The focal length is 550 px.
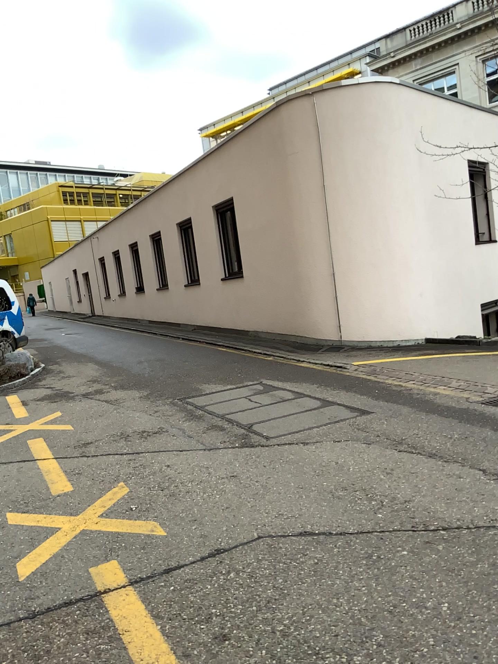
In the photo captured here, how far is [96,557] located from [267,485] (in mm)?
1230

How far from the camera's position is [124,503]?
140 inches

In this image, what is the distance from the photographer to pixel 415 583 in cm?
245

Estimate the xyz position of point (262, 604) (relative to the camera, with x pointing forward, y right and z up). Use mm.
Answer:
(2402, 62, -1220)

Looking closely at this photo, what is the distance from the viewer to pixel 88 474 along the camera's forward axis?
13.7 feet

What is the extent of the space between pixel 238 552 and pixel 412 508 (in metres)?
1.06

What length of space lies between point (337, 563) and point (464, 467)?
4.77 feet

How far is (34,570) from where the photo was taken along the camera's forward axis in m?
2.83

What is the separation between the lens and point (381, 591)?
2.42 meters

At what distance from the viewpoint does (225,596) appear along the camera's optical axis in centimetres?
248

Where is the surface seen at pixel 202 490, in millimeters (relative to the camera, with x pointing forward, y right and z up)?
(3719, -307, -1118)

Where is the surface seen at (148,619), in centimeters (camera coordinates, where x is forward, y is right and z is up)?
(235, -43, -126)

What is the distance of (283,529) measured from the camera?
10.1 ft

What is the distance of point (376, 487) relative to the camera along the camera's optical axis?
3.51 m

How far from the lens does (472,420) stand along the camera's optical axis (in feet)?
15.2
